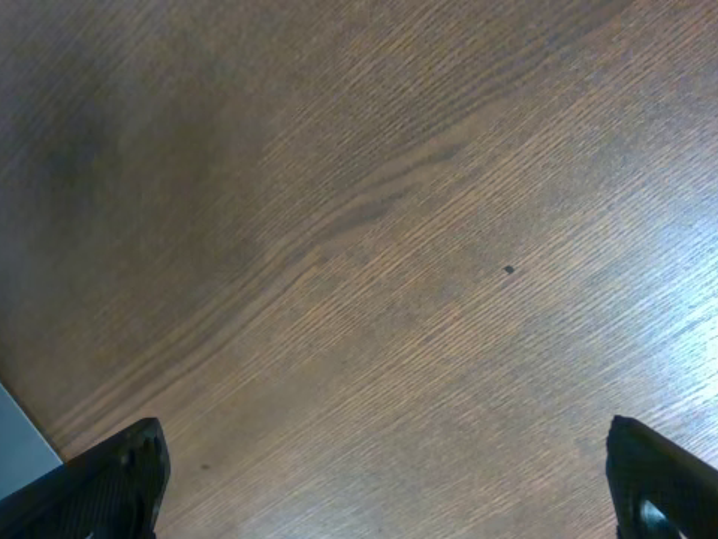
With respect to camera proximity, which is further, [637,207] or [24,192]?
[24,192]

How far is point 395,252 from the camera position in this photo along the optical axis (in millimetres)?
277

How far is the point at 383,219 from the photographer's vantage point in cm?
27.6

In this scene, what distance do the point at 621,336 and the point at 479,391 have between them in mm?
83

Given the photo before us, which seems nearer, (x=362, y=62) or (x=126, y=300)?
(x=362, y=62)

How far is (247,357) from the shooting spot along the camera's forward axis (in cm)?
30.5

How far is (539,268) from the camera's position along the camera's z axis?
26.1cm

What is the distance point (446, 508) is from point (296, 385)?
0.117 meters

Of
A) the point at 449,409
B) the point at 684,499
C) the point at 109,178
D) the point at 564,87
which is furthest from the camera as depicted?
the point at 109,178

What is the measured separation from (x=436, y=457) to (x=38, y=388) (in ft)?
0.903

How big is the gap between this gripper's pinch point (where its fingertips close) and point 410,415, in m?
0.202

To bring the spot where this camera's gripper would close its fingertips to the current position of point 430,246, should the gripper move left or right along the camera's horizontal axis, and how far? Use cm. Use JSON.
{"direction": "right", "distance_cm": 3.7}

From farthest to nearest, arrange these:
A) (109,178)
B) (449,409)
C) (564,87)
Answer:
(109,178), (449,409), (564,87)

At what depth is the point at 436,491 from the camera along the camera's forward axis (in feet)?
0.957

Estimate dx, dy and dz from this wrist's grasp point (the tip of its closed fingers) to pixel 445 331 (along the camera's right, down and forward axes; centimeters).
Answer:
(4.6, 0.1, 18.2)

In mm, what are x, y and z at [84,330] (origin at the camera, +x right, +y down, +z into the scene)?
(-182, 40, 328)

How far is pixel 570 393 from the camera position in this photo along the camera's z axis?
267 millimetres

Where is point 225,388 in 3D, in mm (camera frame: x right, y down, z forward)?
(-85, 76, 312)

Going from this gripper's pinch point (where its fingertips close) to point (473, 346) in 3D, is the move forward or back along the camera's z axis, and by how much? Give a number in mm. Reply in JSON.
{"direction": "forward", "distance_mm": 180}

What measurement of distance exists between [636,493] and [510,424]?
208mm

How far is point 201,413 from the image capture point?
1.043 feet

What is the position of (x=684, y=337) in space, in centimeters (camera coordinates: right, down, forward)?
(17.4, 3.6, 25.1)

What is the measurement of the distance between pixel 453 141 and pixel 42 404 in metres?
0.327

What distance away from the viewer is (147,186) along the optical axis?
0.995 ft

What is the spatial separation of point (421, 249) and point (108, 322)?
0.689ft

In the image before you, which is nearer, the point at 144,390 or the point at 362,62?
the point at 362,62

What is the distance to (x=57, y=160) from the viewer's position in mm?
314
